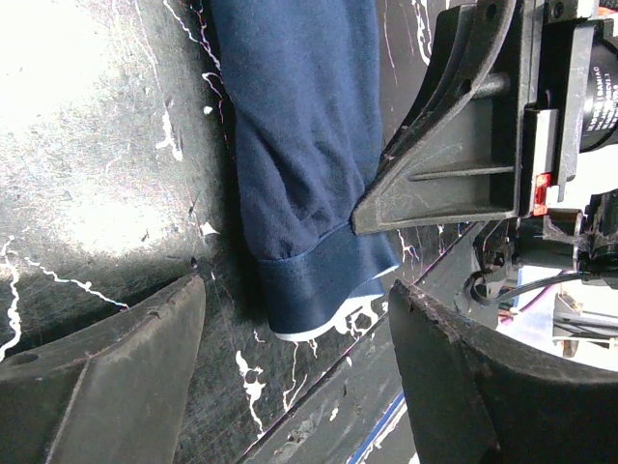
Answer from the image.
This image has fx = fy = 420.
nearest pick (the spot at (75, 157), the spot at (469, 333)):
The spot at (469, 333).
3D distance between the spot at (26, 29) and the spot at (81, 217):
5.1 centimeters.
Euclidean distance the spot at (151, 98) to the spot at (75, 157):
3.1 centimeters.
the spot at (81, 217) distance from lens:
11.9 centimeters.
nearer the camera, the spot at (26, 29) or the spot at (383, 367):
The spot at (26, 29).
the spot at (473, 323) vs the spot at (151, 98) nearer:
The spot at (473, 323).
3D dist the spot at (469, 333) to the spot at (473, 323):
0.9 centimeters.
